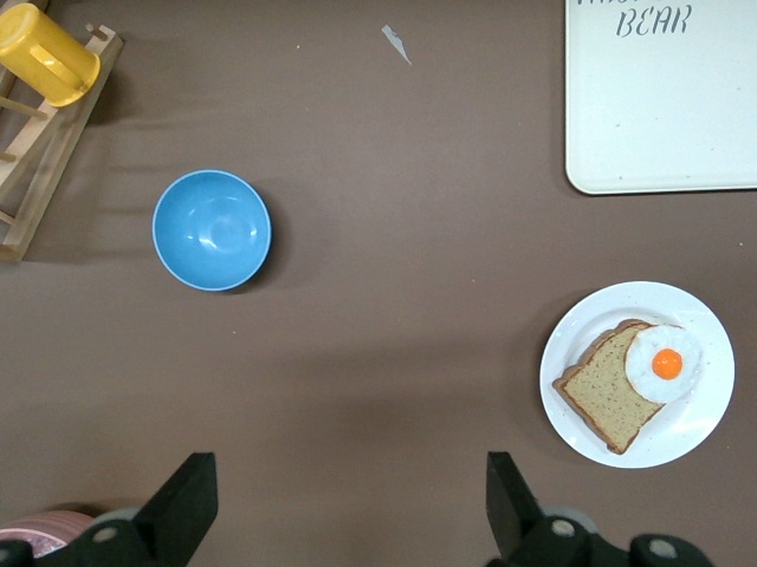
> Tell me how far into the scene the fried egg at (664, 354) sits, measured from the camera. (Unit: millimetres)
517 mm
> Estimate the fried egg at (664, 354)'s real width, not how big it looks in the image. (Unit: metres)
0.082 m
